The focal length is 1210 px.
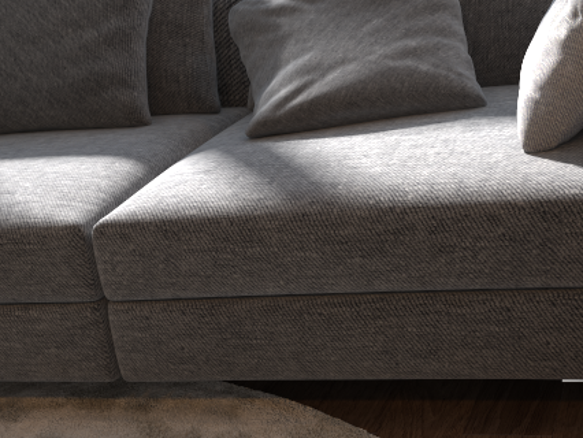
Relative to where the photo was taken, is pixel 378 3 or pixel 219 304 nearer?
pixel 219 304

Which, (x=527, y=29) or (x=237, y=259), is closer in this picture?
(x=237, y=259)

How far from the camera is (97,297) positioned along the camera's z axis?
85.2 inches

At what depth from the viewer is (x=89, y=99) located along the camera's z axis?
2738mm

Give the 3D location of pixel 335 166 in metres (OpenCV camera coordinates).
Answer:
(0.08, -0.09, 2.13)

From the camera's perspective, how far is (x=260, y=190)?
2083 mm

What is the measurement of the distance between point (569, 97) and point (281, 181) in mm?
498

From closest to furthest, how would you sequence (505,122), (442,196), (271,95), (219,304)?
(442,196)
(219,304)
(505,122)
(271,95)

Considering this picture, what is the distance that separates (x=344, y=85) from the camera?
2.38 meters

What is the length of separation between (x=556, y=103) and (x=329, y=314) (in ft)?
1.65

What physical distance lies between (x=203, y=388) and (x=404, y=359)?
504mm

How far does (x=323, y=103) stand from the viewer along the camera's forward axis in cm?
237

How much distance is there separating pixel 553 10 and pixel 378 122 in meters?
0.43

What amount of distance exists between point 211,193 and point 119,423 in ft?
1.56

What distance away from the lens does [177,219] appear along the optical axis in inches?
81.6

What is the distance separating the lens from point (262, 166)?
7.25 feet

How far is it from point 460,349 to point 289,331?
29 cm

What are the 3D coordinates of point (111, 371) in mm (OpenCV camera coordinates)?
(-330, 279, 2200)

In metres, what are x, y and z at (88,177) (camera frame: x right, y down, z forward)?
(-0.39, -0.08, 2.35)

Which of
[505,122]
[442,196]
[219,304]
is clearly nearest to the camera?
[442,196]

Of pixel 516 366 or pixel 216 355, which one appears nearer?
pixel 516 366

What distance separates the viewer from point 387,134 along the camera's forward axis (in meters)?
2.26

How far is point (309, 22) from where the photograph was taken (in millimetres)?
2559
